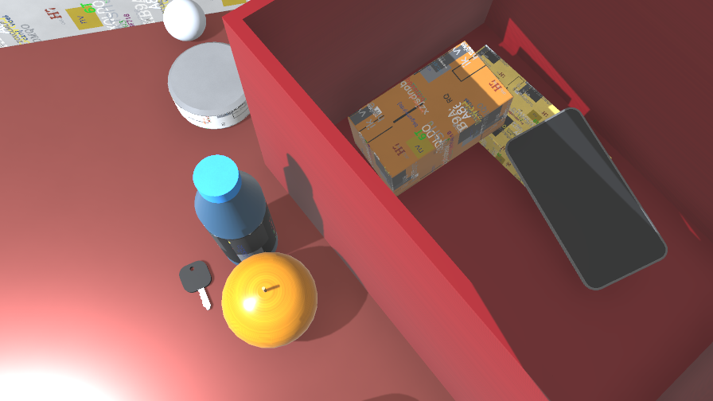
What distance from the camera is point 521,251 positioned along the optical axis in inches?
20.22

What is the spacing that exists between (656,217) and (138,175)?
0.508 meters

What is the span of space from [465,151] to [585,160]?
0.113 metres

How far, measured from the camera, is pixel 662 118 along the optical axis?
48.3cm

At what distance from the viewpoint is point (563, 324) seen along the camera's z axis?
0.491 metres

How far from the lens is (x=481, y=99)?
475mm

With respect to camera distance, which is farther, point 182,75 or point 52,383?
point 182,75

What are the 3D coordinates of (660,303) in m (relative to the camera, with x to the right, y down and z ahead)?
(0.280, 0.095, 0.501)

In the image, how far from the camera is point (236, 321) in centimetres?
42.5

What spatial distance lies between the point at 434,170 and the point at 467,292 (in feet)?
0.846

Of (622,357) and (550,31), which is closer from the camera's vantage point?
(622,357)

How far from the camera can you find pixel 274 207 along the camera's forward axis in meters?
0.523

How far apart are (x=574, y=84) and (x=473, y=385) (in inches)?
12.98

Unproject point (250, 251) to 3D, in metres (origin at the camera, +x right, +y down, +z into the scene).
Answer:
(-0.088, 0.042, 0.451)

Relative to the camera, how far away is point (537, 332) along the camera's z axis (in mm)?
488

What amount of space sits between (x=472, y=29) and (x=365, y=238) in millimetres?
331

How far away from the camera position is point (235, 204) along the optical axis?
38.0cm

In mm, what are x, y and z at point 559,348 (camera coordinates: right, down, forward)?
(181, 132, 484)

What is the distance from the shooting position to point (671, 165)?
507 mm

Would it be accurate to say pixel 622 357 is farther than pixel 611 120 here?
No

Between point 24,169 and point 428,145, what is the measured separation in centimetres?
38.9
